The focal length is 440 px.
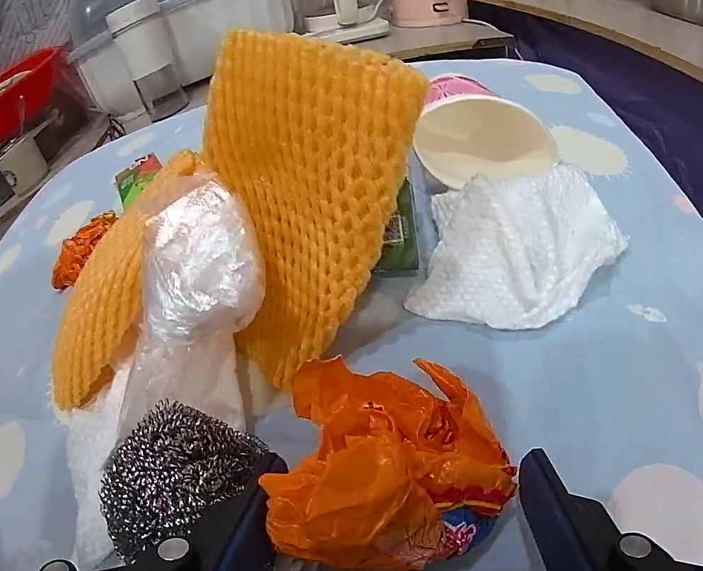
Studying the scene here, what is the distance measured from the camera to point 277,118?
136 millimetres

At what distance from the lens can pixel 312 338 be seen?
161 mm

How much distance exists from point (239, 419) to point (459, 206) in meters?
0.13

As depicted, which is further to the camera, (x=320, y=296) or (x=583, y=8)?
(x=583, y=8)

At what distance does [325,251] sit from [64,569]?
12.4 cm

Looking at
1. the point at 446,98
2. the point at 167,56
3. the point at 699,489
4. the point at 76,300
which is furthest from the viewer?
the point at 167,56

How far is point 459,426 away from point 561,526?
0.127ft

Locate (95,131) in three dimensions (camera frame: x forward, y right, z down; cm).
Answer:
(71.5, -50.1, -31.4)

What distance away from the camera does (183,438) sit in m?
0.12

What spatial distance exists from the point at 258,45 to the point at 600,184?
0.689 feet

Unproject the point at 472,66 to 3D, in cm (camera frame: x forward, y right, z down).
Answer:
(39.9, 11.4, -22.8)

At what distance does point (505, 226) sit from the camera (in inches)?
7.04

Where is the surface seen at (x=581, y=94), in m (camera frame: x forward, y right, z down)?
(0.334, 0.200, -0.183)

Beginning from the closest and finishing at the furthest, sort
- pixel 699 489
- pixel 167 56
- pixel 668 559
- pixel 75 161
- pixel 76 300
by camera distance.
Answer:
pixel 668 559 < pixel 699 489 < pixel 76 300 < pixel 75 161 < pixel 167 56

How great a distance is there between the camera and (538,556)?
109mm

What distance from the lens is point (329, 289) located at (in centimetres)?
15.7

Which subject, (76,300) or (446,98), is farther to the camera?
(446,98)

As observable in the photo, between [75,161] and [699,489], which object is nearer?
[699,489]

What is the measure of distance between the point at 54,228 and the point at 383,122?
0.39 metres

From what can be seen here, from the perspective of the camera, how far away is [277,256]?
0.16 meters

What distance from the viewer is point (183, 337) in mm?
132

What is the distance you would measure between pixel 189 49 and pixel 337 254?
26.55 inches

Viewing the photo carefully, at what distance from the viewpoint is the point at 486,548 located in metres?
0.12
